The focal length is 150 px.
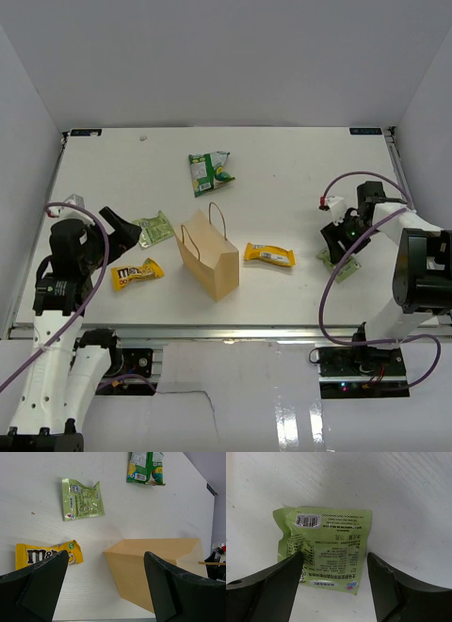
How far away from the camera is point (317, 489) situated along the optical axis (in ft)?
0.404

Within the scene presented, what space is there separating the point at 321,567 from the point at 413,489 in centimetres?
10.5

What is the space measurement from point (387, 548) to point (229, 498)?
0.513 feet

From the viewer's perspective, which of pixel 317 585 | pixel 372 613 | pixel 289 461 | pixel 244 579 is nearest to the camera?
pixel 244 579

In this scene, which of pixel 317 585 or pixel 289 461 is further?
pixel 317 585

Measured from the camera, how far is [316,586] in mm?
179

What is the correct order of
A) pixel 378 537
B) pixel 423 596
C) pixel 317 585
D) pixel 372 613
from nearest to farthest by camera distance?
pixel 423 596
pixel 378 537
pixel 317 585
pixel 372 613

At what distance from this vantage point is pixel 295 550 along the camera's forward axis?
0.145m

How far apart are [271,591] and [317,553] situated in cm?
6.3

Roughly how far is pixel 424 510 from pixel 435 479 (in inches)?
0.93

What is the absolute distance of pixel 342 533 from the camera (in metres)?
0.132

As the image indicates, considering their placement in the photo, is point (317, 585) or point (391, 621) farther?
point (317, 585)

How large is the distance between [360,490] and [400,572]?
0.219 feet

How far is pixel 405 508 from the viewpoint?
11.9 centimetres

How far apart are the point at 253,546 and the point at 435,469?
185 millimetres

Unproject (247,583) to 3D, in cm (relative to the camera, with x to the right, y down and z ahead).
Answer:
(-4.4, 2.2, 7.2)

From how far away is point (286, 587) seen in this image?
10.5 centimetres

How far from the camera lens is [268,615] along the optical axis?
0.079 meters

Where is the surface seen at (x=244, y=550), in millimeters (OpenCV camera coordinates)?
(-110, 16, 176)

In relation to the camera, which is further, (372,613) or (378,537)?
(372,613)

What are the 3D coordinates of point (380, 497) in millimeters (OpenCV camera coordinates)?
(32, -31, 118)

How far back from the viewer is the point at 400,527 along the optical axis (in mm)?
128

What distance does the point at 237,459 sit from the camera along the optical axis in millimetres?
123
